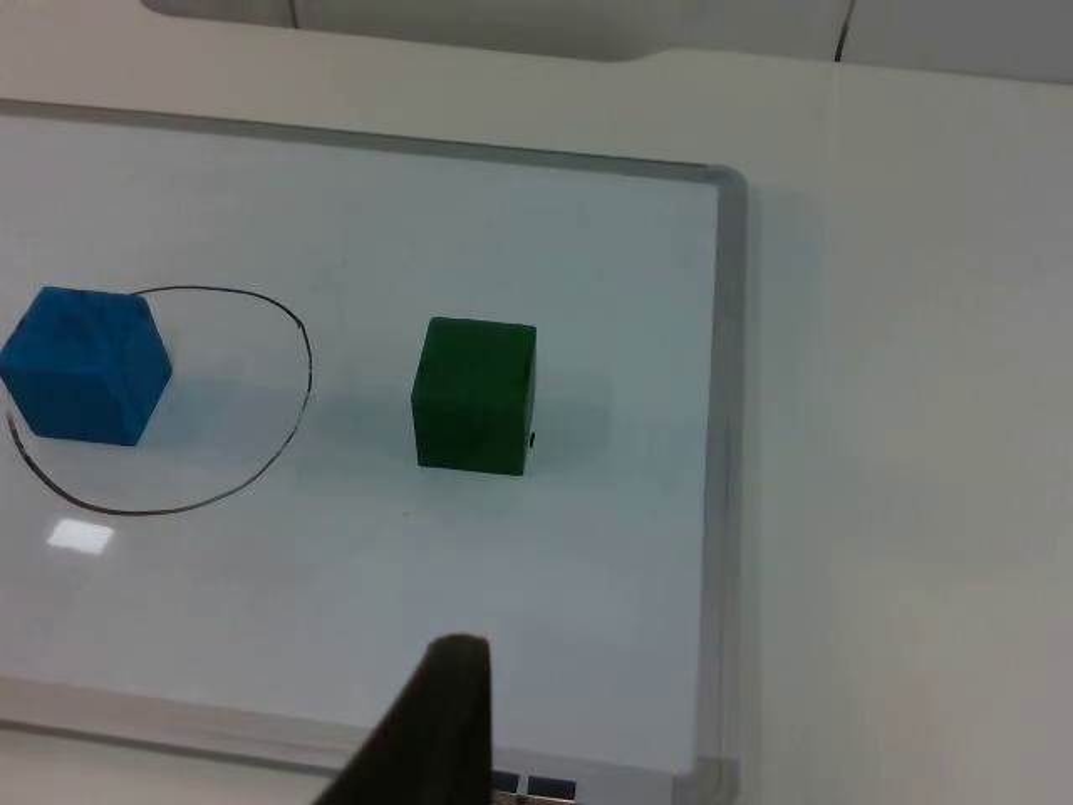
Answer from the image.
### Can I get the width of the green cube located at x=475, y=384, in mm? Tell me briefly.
About 51 mm, judging by the image.

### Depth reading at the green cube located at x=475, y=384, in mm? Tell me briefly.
435 mm or so.

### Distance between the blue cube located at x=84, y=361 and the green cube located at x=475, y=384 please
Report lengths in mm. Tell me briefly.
About 167 mm apart.

